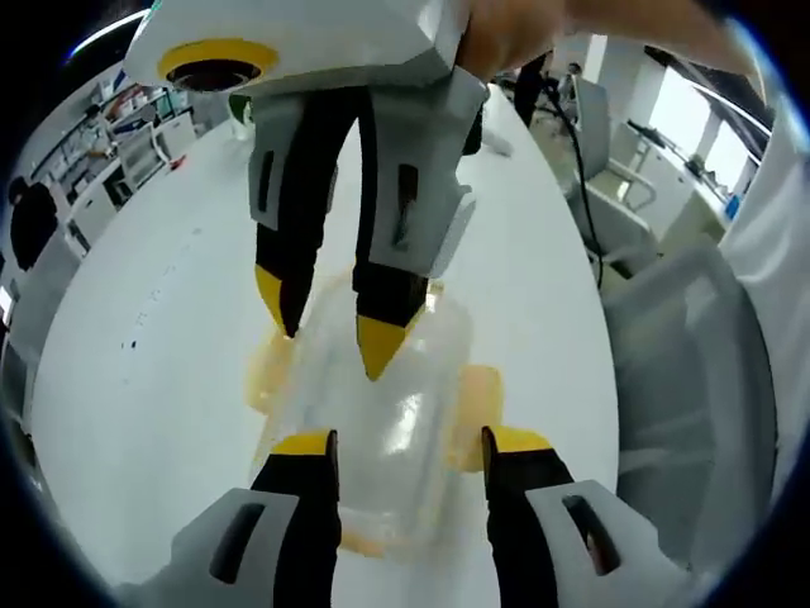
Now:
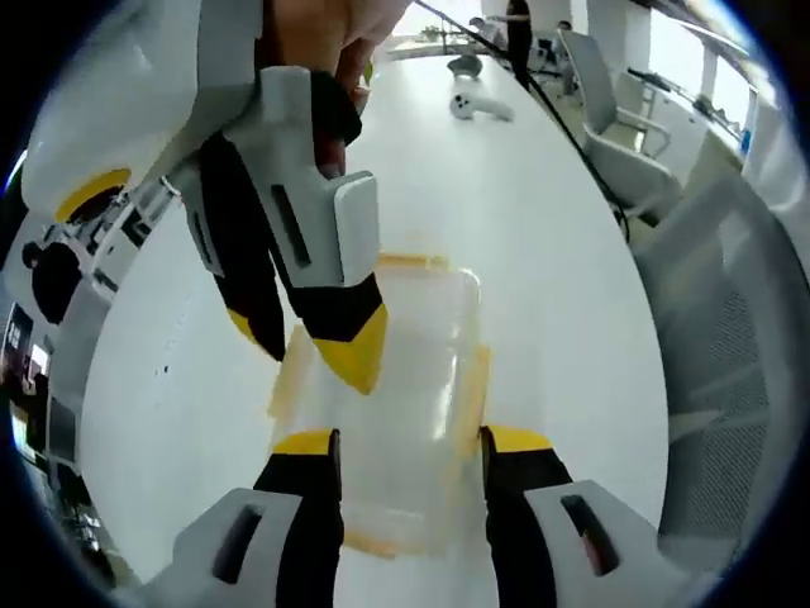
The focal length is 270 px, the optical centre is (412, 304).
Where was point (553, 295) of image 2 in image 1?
[530, 328]
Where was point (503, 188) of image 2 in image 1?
[494, 222]
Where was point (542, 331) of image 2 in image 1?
[517, 358]
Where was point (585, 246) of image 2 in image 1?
[562, 287]
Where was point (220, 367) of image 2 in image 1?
[197, 353]
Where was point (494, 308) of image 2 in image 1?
[477, 333]
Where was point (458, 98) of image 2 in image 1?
hidden
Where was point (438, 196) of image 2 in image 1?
hidden
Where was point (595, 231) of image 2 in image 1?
[572, 275]
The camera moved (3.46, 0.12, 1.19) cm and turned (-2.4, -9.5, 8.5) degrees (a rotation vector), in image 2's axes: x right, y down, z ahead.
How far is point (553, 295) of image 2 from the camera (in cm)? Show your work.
Match in image 1: (530, 328)
Lens distortion: too large to triangulate
Depth by eye ≈ 22.4 cm
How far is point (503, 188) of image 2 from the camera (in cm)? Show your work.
Match in image 1: (494, 222)
Lens distortion: too large to triangulate
Depth by eye ≈ 31.1 cm
